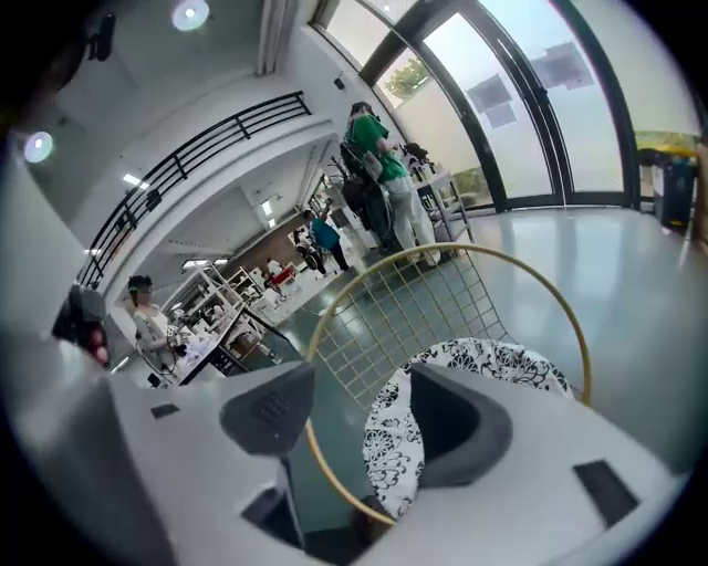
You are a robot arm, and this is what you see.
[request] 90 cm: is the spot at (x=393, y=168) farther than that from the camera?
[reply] yes
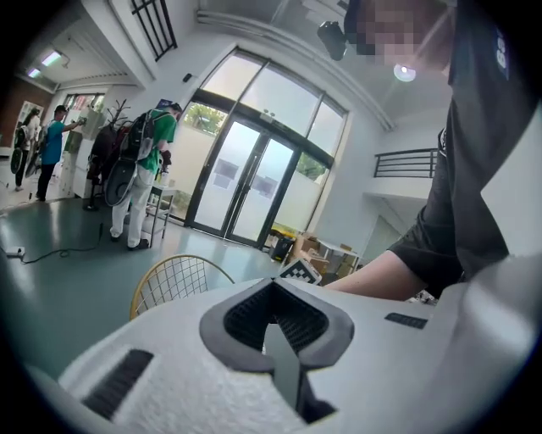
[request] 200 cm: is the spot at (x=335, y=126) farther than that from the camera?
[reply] yes
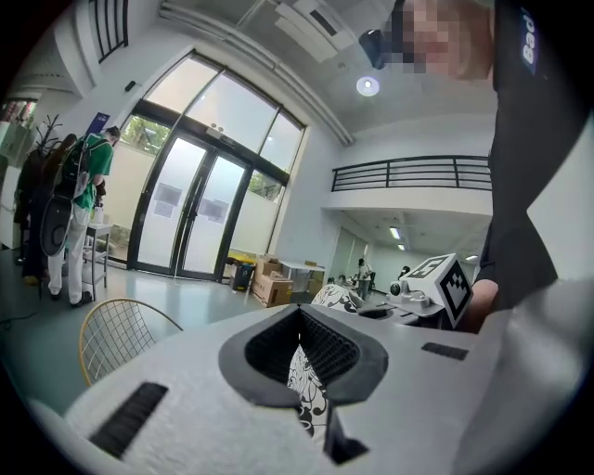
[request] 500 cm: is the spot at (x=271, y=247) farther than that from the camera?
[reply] no
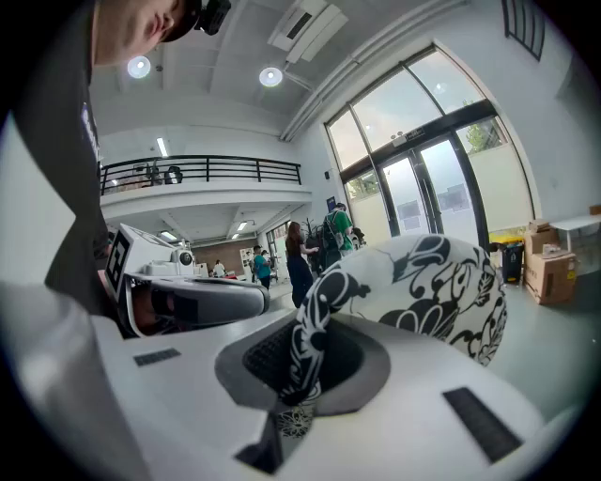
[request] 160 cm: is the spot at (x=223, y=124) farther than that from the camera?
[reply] yes
